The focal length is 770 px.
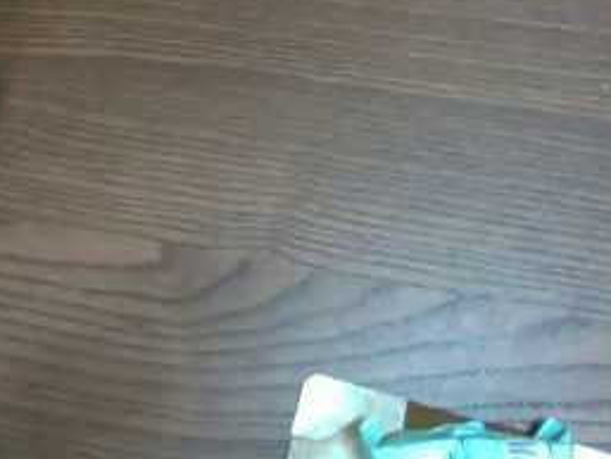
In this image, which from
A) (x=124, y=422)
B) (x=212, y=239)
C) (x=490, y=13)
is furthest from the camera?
(x=490, y=13)

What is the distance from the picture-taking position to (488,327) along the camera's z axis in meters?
0.347

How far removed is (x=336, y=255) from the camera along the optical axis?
0.350 m

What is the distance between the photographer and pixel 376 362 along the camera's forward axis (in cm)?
33.9

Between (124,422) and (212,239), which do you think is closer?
(124,422)

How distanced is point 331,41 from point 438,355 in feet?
0.505

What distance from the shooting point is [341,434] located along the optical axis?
12.87 inches

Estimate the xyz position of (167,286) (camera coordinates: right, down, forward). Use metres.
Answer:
(-0.062, 0.026, 0.340)

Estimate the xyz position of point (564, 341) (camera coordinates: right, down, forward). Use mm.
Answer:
(108, 48, 348)

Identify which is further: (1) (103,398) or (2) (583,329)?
(2) (583,329)

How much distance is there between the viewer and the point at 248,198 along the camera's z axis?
0.354 meters

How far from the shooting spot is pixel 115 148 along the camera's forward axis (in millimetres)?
355

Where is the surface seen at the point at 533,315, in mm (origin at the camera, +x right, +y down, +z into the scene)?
(96, 37, 350)

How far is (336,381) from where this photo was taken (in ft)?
1.099

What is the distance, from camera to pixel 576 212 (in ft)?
1.193

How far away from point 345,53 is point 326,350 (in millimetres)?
141

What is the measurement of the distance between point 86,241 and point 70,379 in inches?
2.47

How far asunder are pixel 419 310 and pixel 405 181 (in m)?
0.059

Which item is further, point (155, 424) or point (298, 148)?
point (298, 148)

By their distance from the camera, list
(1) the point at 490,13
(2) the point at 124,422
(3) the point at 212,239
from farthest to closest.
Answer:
1. (1) the point at 490,13
2. (3) the point at 212,239
3. (2) the point at 124,422

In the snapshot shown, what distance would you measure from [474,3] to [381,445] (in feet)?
0.701

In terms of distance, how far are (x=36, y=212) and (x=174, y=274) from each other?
2.79 inches

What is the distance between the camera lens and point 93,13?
1.223 ft
